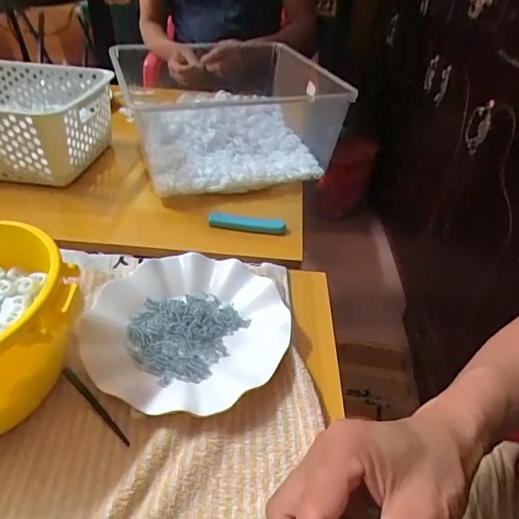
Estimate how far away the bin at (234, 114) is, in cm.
67.4
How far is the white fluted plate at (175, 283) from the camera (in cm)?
39.9
